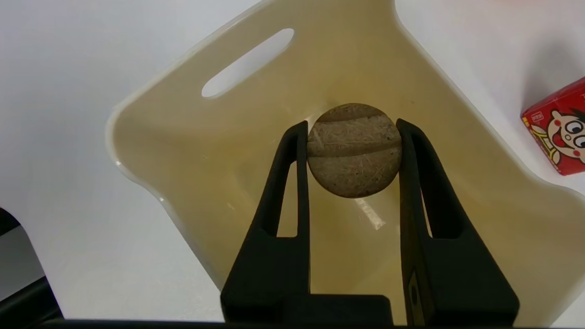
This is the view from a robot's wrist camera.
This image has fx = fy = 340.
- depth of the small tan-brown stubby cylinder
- 4.3in
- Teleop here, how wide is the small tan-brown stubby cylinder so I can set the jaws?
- 1.2in
